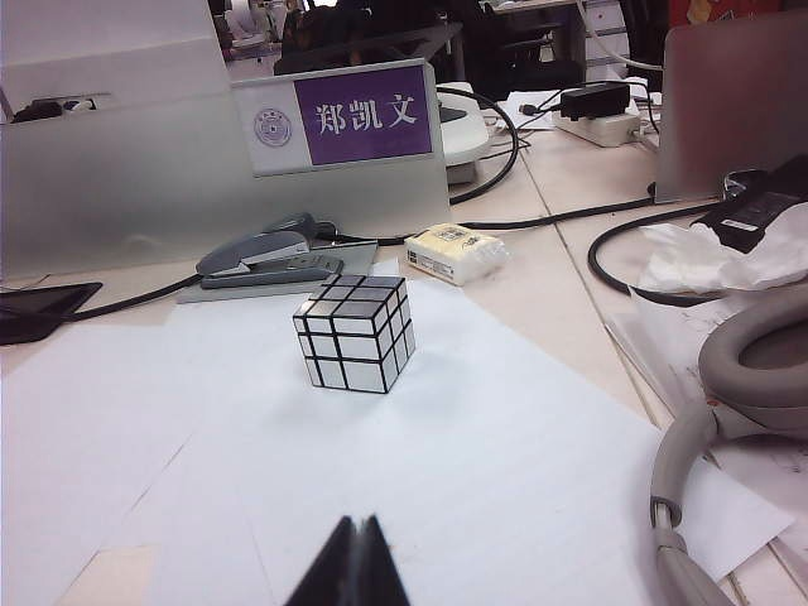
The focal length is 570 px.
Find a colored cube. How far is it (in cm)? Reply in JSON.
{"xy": [351, 325], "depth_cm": 35.6}
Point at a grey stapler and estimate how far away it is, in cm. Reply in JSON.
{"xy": [273, 255], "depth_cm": 53.3}
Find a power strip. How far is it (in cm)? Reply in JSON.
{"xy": [610, 131], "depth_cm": 77.3}
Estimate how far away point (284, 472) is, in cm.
32.7
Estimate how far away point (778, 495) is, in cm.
26.5
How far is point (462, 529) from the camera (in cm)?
27.7
